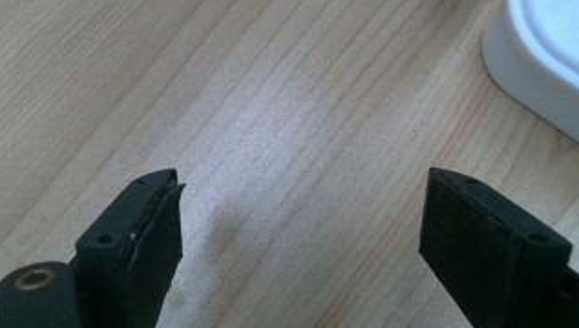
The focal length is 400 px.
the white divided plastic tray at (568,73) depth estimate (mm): 113
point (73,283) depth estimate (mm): 62
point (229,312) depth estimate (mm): 124
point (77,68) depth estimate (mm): 141
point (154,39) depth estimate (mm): 144
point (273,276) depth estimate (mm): 127
